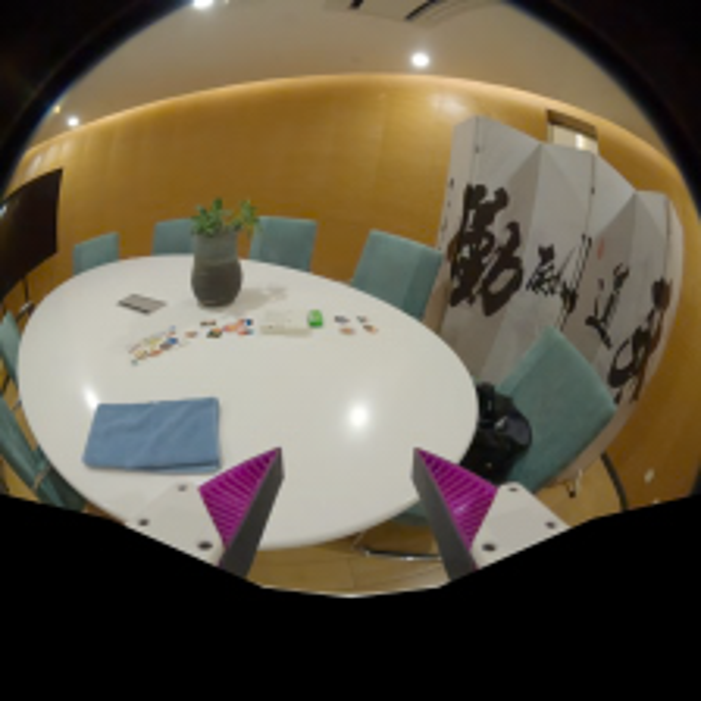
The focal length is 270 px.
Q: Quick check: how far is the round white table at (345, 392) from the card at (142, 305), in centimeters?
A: Just about 92.2 cm.
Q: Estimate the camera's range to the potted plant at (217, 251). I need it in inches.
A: It's about 32.2 in away.
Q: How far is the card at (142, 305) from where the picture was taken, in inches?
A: The camera is 34.3 in from the card at (142, 305).
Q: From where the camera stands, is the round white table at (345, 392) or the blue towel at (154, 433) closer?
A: The blue towel is nearer the lens.
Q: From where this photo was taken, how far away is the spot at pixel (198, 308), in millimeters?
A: Roughly 915 mm from the viewpoint.
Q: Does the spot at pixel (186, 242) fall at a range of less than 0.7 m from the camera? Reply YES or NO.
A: NO
